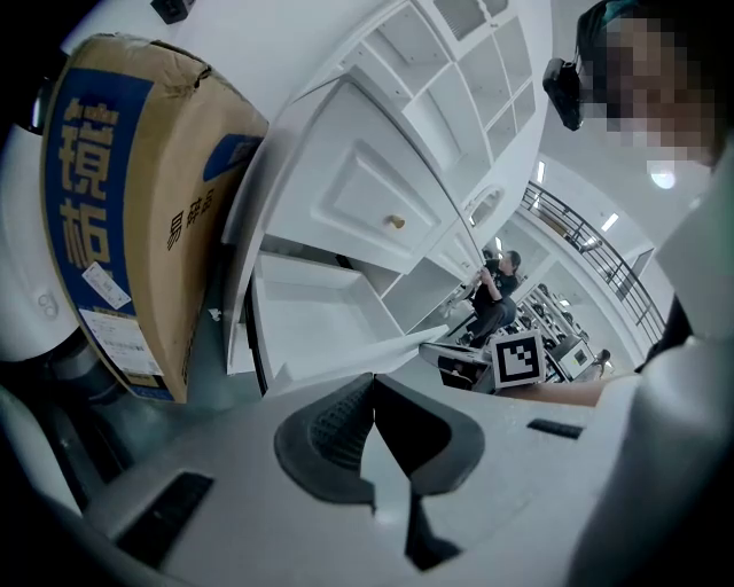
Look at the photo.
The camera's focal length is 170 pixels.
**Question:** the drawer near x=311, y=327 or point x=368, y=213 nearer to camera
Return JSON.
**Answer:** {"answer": "point x=368, y=213"}

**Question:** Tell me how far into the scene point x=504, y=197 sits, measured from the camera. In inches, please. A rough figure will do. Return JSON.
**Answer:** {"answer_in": 60}

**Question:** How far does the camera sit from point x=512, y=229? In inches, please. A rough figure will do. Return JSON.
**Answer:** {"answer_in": 137}

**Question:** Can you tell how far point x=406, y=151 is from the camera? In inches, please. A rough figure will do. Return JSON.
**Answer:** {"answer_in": 8}

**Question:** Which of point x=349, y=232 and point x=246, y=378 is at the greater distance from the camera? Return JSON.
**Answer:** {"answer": "point x=246, y=378"}

